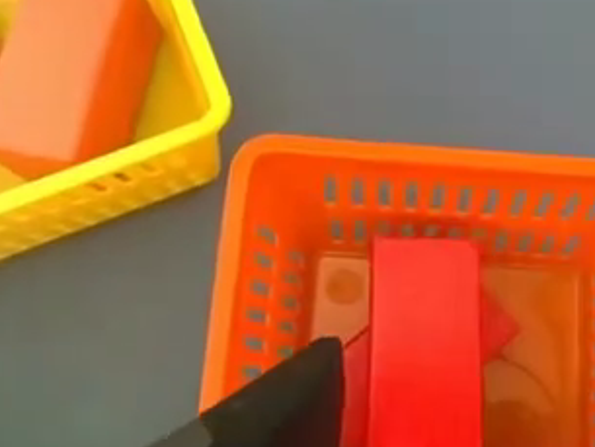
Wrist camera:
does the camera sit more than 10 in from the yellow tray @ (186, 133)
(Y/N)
N
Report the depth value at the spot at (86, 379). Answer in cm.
about 20.7 cm
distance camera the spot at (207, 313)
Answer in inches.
about 8.1 in
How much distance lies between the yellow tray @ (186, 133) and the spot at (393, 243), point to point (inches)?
about 2.4 in
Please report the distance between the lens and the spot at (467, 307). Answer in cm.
about 16.6 cm
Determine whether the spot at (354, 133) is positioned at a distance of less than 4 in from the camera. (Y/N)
N
